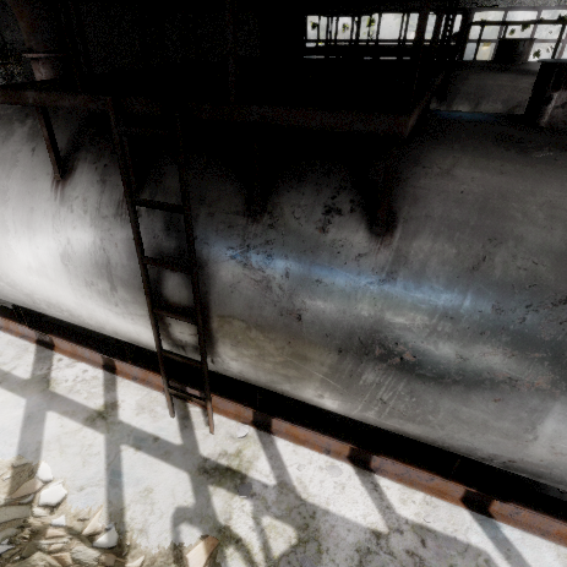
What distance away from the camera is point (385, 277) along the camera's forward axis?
3.24 m

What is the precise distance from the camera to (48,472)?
4471 millimetres

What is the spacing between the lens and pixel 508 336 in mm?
3001

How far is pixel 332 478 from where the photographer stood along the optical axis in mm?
4646

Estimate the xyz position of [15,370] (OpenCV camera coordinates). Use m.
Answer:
(-4.24, 1.38, 5.86)

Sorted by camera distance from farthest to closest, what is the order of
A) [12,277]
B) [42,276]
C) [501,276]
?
[12,277] > [42,276] > [501,276]

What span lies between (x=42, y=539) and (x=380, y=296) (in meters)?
4.05

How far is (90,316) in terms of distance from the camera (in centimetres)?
487

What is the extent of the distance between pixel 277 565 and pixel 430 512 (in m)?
1.79

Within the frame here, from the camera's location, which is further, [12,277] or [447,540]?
[12,277]

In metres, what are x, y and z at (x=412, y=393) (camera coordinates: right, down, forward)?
(1.11, 0.96, 3.46)

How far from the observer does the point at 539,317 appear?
9.61 feet

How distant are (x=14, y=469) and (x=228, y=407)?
8.88 ft

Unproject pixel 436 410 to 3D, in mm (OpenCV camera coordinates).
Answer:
(1318, 1112, 3474)

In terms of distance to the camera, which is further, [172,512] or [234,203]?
[172,512]

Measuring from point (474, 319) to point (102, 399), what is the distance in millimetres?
4929

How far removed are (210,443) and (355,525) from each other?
1.95 metres

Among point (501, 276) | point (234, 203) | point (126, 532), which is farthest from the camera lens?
point (126, 532)

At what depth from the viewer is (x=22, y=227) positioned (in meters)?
4.50

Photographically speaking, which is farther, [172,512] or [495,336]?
[172,512]

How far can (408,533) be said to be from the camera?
4.17m

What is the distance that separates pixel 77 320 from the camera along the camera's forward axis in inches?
204

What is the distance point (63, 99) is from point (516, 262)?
12.6 ft
